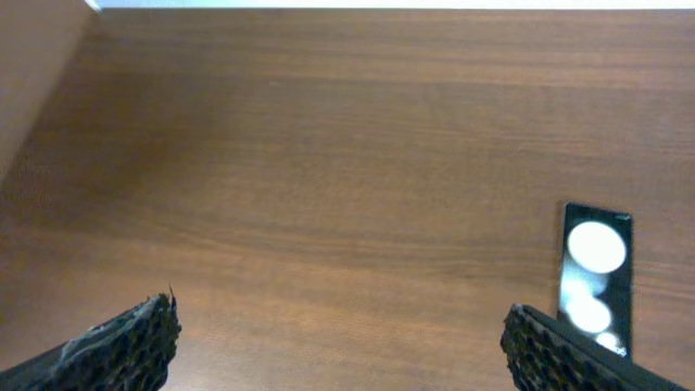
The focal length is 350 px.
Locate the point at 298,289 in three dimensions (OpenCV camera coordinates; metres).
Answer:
(-0.059, 0.110, 0.415)

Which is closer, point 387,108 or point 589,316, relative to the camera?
point 589,316

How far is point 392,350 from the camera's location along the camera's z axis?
0.38m

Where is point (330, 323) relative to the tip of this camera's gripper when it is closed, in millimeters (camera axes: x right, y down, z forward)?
(-19, 109, 301)

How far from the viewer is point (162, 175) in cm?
50.0

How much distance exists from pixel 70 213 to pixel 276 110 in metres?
0.33

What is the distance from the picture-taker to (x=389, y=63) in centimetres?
53.0

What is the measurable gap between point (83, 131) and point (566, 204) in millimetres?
697

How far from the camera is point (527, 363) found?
0.293 feet

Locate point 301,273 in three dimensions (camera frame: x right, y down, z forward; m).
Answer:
(-0.056, 0.092, 0.422)

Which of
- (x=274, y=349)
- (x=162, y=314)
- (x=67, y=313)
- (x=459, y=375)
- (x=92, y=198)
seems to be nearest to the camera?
(x=162, y=314)

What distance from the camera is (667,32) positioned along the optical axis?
495 mm

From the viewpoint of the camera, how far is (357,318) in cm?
39.5

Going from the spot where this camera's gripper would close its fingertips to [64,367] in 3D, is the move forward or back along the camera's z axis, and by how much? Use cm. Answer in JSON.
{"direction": "back", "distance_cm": 3.5}

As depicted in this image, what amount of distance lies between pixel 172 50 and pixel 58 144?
0.763 feet

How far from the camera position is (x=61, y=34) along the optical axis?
59.8cm

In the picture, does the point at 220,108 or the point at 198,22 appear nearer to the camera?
the point at 220,108

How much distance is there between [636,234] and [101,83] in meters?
0.80

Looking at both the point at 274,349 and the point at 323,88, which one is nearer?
the point at 274,349

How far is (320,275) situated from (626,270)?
33.4 cm

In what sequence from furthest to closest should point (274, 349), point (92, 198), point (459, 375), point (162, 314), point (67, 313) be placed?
1. point (92, 198)
2. point (67, 313)
3. point (274, 349)
4. point (459, 375)
5. point (162, 314)

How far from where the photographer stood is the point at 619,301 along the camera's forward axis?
0.36m

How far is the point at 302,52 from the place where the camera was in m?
0.56

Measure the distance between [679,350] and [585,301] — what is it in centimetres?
9.2

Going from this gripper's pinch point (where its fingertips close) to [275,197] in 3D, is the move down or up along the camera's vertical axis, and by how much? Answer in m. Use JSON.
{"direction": "up", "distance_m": 0.032}

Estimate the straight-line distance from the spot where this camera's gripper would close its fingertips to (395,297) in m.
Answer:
0.32

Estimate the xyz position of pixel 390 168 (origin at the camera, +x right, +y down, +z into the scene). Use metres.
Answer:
(0.055, -0.036, 0.463)
